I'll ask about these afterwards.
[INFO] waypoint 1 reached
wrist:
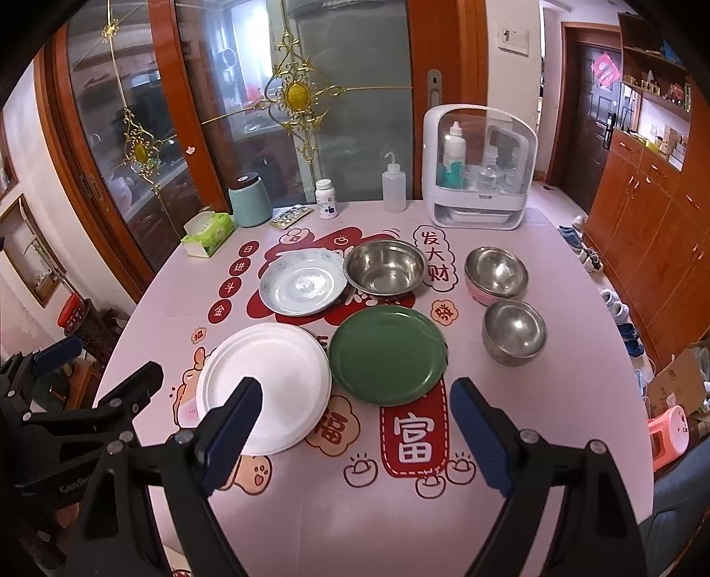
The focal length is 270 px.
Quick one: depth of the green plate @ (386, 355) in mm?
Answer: About 407 mm.
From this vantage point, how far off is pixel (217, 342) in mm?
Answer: About 459 mm.
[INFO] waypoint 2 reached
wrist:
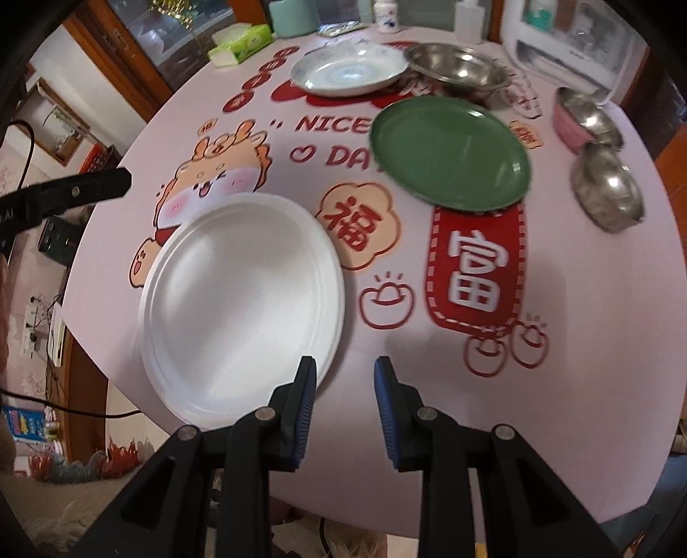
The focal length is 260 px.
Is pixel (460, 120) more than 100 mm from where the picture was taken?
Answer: Yes.
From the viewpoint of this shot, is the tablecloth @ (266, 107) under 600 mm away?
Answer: Yes.
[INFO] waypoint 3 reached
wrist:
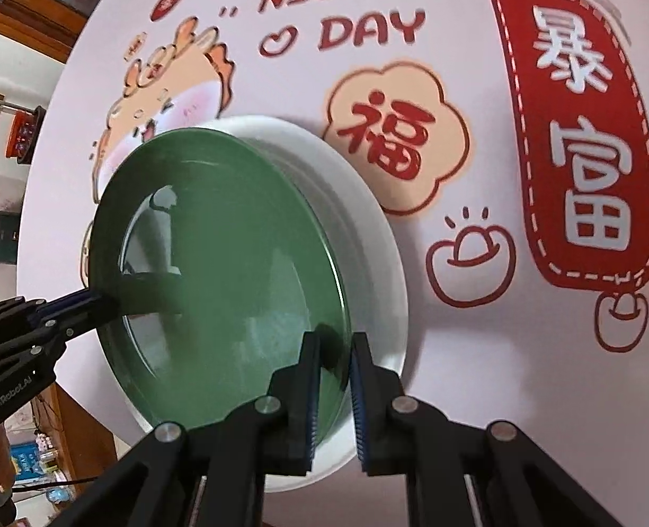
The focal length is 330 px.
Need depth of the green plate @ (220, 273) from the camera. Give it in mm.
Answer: About 160 mm.
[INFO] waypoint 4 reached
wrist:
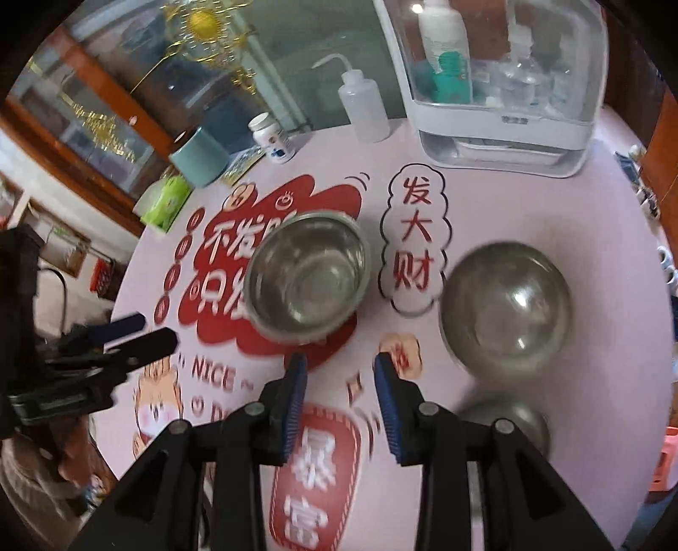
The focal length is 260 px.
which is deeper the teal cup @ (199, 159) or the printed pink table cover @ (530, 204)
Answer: The teal cup.
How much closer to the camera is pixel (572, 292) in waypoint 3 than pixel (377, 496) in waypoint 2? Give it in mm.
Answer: 46 mm.
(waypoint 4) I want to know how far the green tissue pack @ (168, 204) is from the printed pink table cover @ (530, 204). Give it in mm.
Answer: About 704 mm.
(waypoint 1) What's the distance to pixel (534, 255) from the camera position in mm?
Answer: About 537 mm.
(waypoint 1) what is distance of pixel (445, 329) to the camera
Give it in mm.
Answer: About 436 mm.
